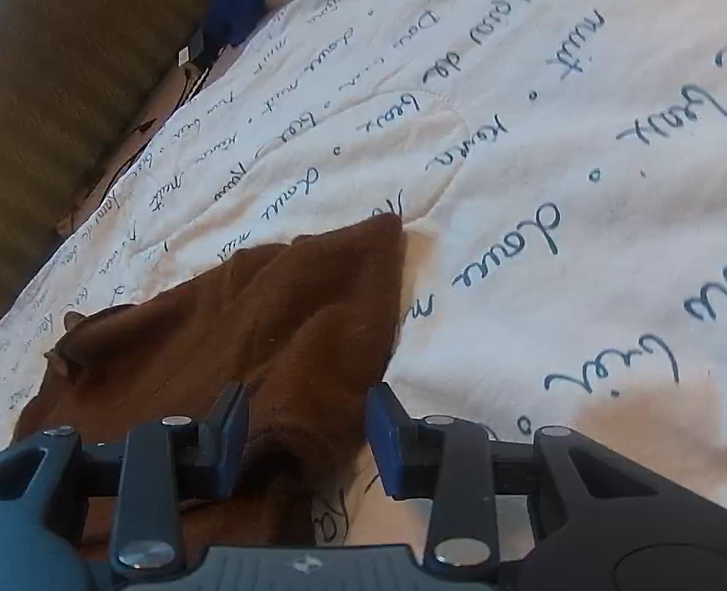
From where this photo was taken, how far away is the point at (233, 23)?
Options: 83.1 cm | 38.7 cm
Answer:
83.1 cm
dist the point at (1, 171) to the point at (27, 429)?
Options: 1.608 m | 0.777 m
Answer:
0.777 m
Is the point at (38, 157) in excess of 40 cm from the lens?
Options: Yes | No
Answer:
Yes
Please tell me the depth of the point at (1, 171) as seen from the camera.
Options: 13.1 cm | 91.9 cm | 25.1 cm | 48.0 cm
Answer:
91.9 cm
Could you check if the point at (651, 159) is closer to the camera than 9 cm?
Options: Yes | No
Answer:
No
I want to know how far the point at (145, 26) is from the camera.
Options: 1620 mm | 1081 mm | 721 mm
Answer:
1081 mm
